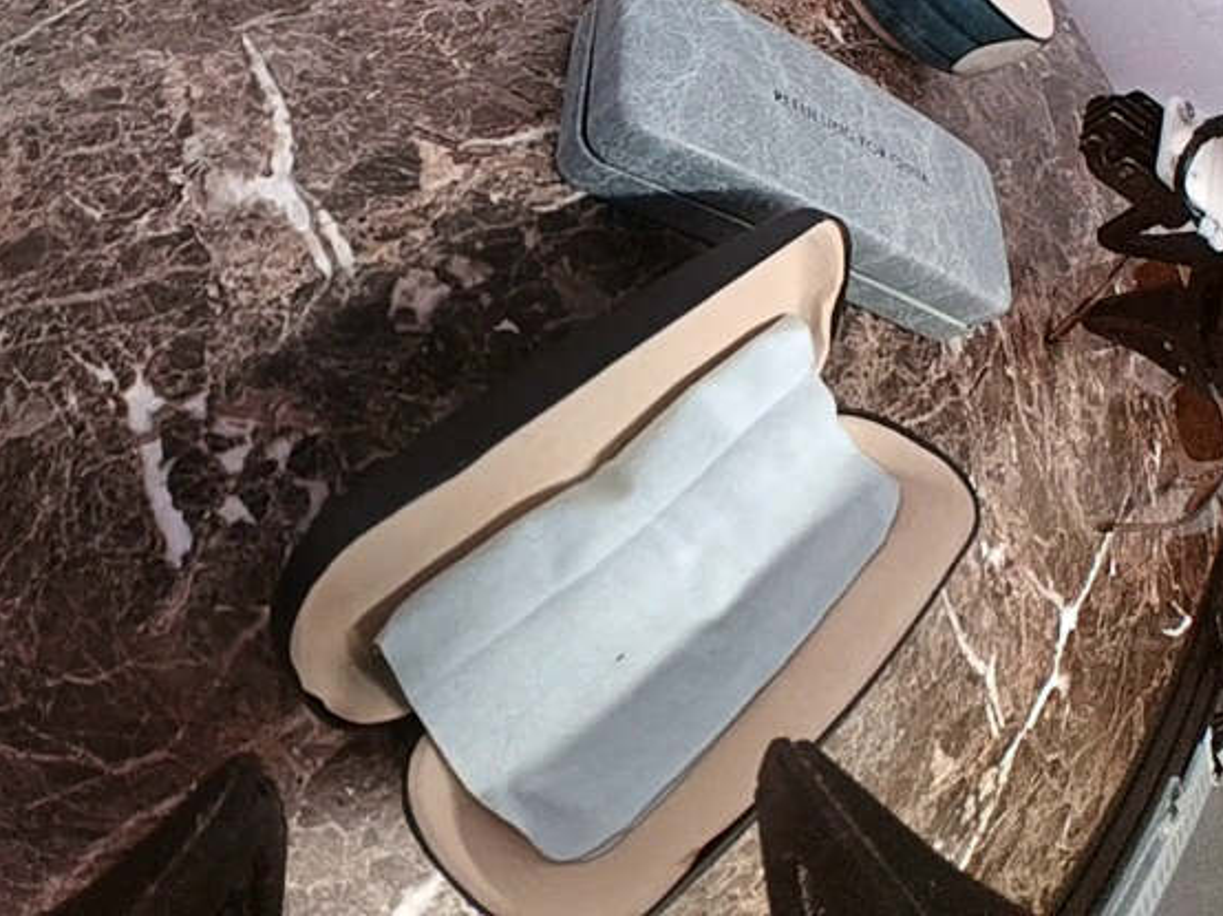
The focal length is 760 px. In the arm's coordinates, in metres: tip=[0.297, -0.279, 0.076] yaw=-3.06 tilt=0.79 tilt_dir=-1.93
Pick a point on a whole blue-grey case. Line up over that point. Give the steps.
Whole blue-grey case: at (709, 122)
Where the gripper would land: (423, 734)
Error right in the picture ≈ 0.062 m
Error up in the picture ≈ 0.136 m
Picture right, in the arm's axes = (cos(yaw), sin(yaw)) = (cos(-3.06), sin(-3.06)) = (-0.997, -0.082)
Picture up, in the arm's axes = (-sin(yaw), cos(yaw)) = (0.082, -0.997)
Move = error right × picture right + error up × picture up = 0.062 × (-0.997, -0.082) + 0.136 × (0.082, -0.997) = (-0.051, -0.141) m
Target = tip + move = (0.297, -0.279) + (-0.051, -0.141) = (0.246, -0.420) m
Length of the move = √((-0.051)² + (-0.141)²) = 0.150 m
Lined up before moving (within 0.02 m)? 0.150 ≥ 0.02, so no
